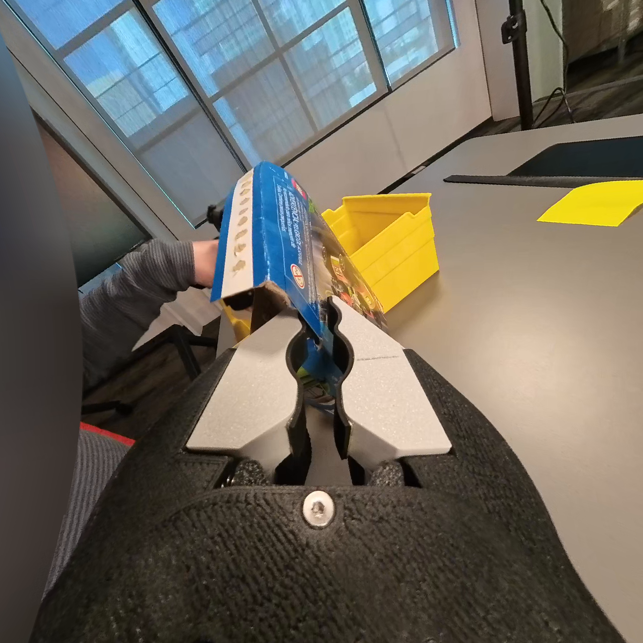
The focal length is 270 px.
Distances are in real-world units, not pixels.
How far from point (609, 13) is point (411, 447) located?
3976 mm

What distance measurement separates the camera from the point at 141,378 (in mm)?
2524

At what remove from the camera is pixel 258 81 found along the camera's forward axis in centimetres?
229.8

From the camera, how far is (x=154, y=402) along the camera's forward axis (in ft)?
6.75

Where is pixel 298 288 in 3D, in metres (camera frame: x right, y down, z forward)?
(-0.010, -0.014, 0.115)

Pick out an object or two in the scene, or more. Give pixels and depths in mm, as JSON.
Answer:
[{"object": "flat yellow sheet", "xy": [588, 205], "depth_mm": 307}, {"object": "yellow bin", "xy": [393, 240], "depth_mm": 302}, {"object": "dark mat", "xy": [574, 167], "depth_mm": 373}, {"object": "blue cardboard box", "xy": [275, 240], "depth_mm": 119}]

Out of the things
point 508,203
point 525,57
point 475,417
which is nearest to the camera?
point 475,417

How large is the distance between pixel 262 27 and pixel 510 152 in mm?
2752

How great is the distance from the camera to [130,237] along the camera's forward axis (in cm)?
121.6

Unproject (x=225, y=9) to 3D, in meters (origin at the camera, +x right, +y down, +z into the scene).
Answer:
(-0.735, -2.387, 2.067)

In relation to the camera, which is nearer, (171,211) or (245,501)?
(245,501)

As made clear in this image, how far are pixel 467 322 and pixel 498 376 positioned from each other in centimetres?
7.0

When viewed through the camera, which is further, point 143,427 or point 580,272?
point 143,427

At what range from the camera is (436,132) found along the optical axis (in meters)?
2.73

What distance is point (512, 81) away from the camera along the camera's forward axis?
2433 mm

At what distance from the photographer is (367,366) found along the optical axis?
8.8 cm

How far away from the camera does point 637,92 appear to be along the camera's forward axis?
1.81 metres

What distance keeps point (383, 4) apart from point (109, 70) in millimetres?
2275
